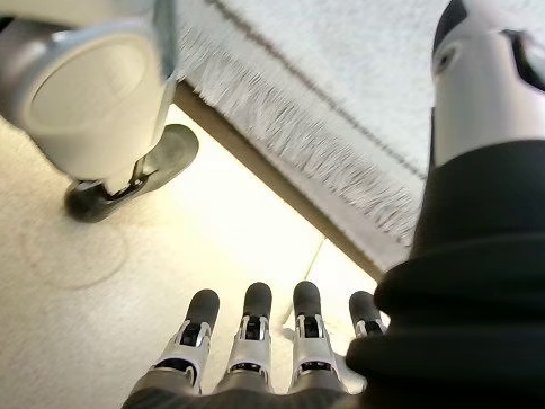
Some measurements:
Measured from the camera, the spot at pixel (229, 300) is 48.5 centimetres away.
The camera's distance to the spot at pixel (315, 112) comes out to 29.9 centimetres.
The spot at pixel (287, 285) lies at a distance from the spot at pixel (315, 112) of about 30.2 centimetres.
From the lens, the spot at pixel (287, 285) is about 52.2 centimetres away.
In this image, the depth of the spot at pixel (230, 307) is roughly 48.5 centimetres.
